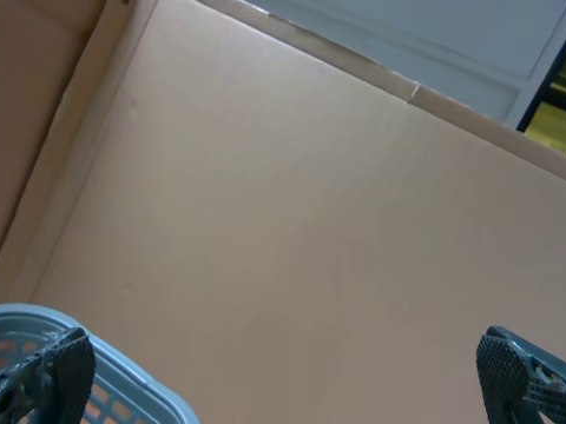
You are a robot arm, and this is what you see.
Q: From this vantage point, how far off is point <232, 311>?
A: 26.4 inches
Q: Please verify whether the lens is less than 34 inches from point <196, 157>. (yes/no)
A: yes
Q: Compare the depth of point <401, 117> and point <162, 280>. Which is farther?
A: point <162, 280>
